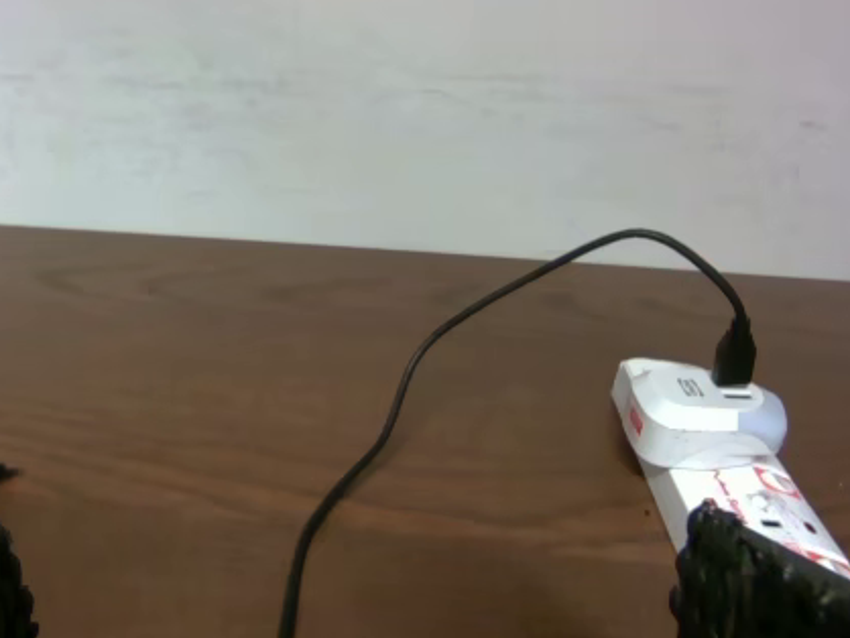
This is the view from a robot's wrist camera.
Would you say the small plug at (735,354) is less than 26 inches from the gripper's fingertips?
yes
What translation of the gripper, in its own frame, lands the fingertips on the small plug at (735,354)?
right: 7.8 inches, down: 2.6 inches and forward: 9.0 inches
